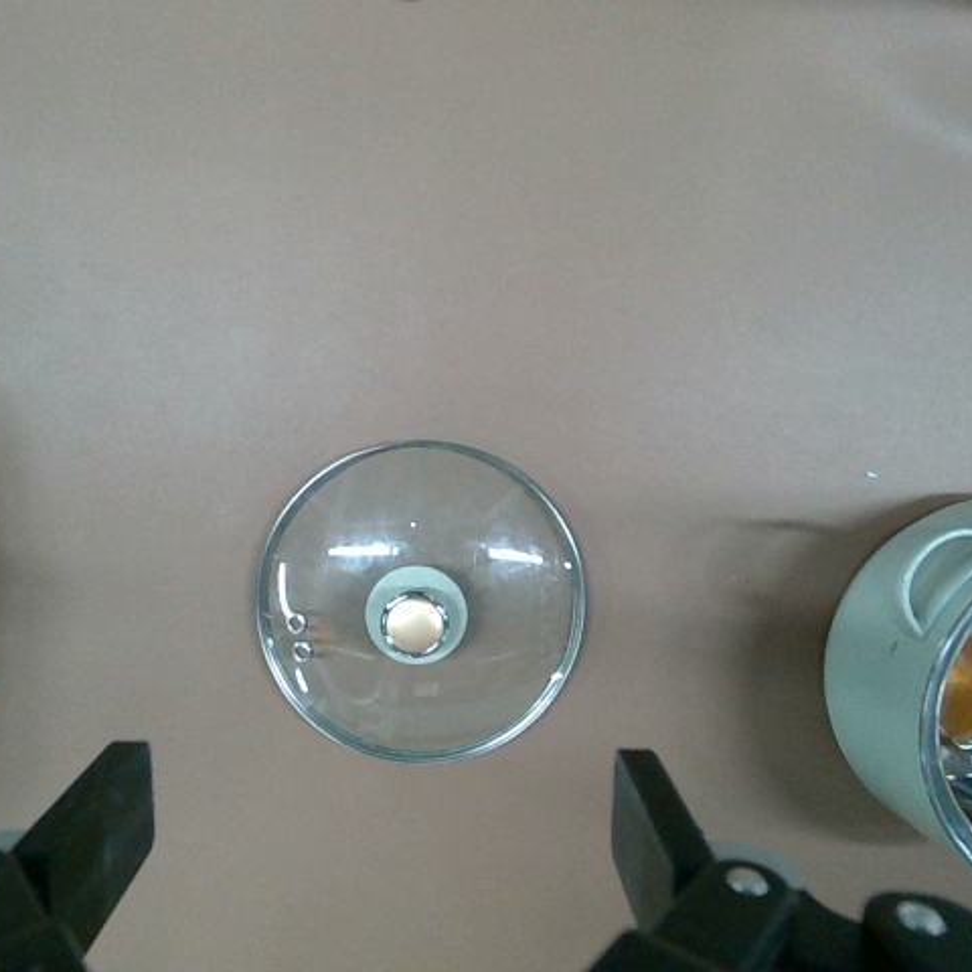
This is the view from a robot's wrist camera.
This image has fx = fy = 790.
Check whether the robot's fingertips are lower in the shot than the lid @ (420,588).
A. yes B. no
A

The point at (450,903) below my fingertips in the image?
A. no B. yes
B

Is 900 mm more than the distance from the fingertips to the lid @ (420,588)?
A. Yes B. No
A

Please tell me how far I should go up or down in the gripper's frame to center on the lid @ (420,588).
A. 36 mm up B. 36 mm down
B

